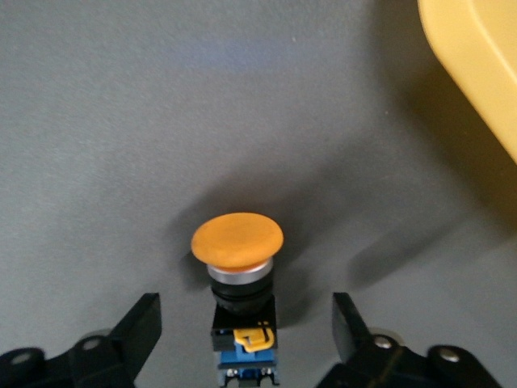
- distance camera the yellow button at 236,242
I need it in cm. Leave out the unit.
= 12.6
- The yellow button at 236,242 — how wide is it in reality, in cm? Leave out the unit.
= 3.8
